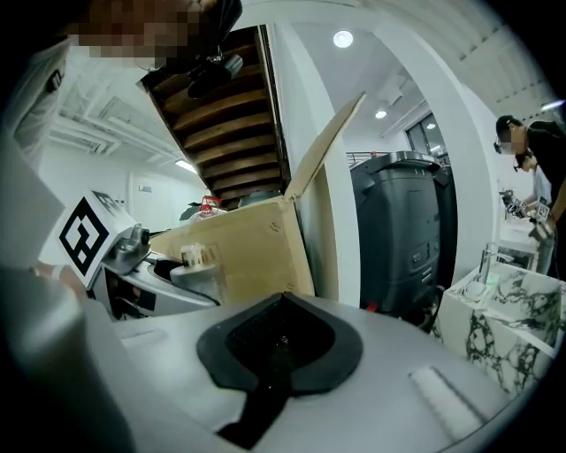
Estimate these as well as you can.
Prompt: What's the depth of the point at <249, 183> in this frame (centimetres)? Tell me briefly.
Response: Somewhere near 216.8 cm.

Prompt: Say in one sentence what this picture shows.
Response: It shows a wide-angle view of a white indoor workspace with a cardboard box, a big dark bin, a black-and-white marker and a few people.

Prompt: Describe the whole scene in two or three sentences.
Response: A fisheye view shows a grey surface with a black fitting on it, and behind it an open cardboard box and a large dark wheeled bin in a white-walled room. A person leans in at the upper left beside a white block with a black square marker, while people stand at the right near a white and black marbled surface. Wooden stair-like slats rise overhead beneath a white ceiling with lights.

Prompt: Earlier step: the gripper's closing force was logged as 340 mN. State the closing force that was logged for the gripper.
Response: The logged closing force was 340 mN.

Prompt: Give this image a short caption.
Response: Fisheye view of a cluttered white workspace

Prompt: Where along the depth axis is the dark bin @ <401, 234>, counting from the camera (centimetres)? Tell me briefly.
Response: 48.8 cm, roughly.

